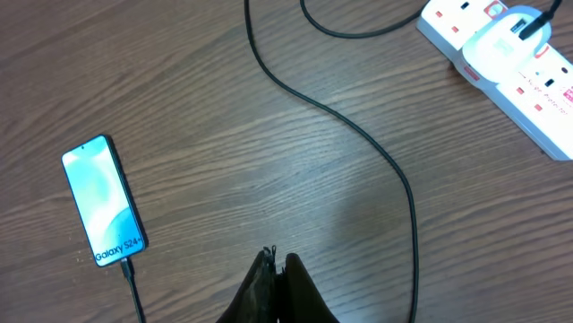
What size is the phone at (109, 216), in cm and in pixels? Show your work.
Physical span ≈ 15.7 cm
Opposite edges: (84, 144), (123, 257)
Span in the image = √((123 - 84)² + (257 - 144)²) = 120 px
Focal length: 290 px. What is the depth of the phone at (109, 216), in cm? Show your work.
Depth = focal length · physical span / span in the image = 290 · 15.7 / 120 = 37.9 cm
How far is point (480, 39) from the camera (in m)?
0.26
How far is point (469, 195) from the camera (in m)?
0.30
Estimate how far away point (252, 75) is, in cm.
35.2
